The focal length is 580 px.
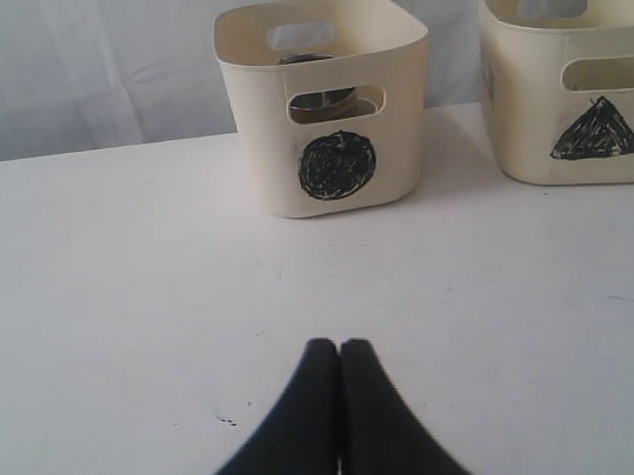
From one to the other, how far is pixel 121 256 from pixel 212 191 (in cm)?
12.4

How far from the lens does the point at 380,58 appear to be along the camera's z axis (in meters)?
0.44

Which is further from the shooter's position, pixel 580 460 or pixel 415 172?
pixel 415 172

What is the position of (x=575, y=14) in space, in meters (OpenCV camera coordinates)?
(0.289, -0.249, 0.642)

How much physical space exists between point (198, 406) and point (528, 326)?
0.22m

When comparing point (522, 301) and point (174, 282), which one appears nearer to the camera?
point (522, 301)

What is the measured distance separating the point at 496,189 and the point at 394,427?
483mm

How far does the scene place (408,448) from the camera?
0.255ft

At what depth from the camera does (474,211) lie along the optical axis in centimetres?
50.8

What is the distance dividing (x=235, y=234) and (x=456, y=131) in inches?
11.57

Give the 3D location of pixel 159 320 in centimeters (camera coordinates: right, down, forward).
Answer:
(-11.5, 6.0, 42.8)

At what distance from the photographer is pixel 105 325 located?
429mm

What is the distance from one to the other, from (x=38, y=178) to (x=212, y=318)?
0.36m

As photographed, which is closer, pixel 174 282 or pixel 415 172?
pixel 174 282

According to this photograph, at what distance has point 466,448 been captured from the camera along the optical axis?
30.6cm

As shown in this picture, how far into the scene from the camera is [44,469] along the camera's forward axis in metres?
0.33

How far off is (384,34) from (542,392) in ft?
1.38

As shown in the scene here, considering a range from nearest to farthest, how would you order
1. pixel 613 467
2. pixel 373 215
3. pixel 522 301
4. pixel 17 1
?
pixel 613 467 → pixel 522 301 → pixel 373 215 → pixel 17 1

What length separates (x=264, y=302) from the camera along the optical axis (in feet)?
1.41

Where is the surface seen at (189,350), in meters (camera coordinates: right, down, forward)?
(-0.086, 0.077, 0.395)

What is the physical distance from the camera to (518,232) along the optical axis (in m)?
0.47

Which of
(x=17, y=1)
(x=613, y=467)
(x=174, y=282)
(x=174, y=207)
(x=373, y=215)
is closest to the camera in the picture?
(x=613, y=467)

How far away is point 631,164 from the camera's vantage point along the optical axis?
0.49 m
